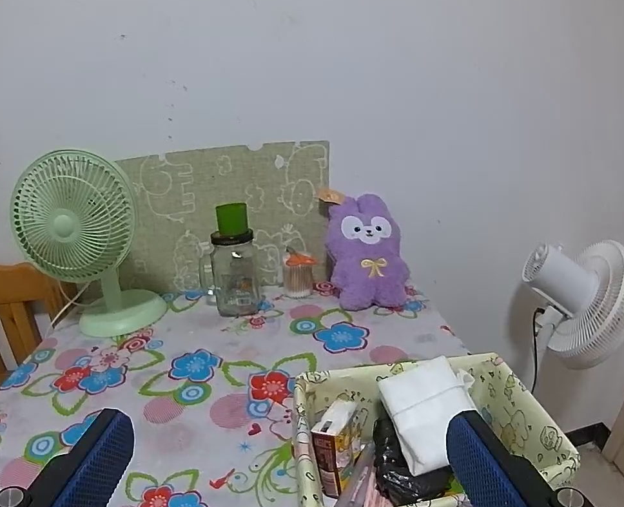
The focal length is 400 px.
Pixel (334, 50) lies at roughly sixty-nine centimetres from the camera.
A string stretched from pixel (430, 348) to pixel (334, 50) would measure fifty-six centimetres.
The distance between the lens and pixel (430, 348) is fifty-four centimetres.
